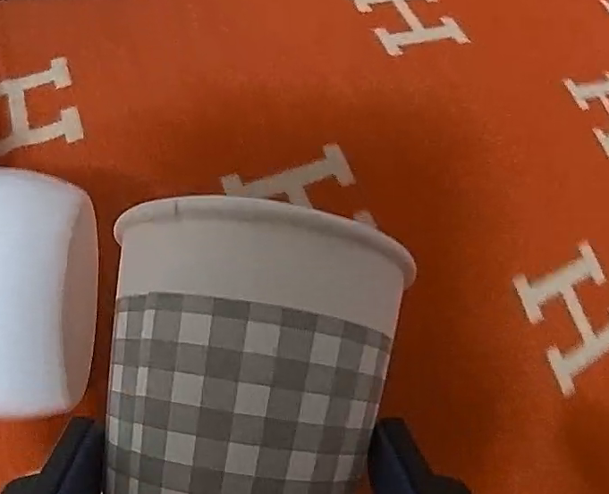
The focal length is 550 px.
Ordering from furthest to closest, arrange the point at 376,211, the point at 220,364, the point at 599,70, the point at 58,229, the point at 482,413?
the point at 599,70
the point at 376,211
the point at 482,413
the point at 58,229
the point at 220,364

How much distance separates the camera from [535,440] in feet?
0.552

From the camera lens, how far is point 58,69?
0.640 ft

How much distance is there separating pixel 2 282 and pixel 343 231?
7.4 cm

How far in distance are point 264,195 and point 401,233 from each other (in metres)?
0.049

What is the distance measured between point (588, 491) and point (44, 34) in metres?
0.278

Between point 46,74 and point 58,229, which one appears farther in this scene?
point 46,74

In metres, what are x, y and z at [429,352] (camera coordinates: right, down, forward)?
(0.041, 0.034, 0.174)

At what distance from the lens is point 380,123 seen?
0.209 m

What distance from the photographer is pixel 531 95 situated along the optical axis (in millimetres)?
233

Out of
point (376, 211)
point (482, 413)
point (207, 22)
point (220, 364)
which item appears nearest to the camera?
point (220, 364)

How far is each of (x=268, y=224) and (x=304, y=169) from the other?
0.100 m

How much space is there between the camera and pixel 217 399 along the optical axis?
93 mm

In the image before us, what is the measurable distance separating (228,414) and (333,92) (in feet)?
0.494

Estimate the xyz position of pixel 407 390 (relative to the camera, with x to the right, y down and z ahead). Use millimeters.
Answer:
(33, 45, 168)

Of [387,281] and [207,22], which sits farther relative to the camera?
[207,22]

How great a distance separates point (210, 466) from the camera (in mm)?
92

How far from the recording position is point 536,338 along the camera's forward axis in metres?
0.184

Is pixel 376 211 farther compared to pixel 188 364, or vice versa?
pixel 376 211

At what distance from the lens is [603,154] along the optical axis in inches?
8.99

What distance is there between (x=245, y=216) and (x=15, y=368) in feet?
0.220

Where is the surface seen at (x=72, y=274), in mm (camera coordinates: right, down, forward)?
(-53, 6, 119)

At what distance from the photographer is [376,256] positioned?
0.105 m
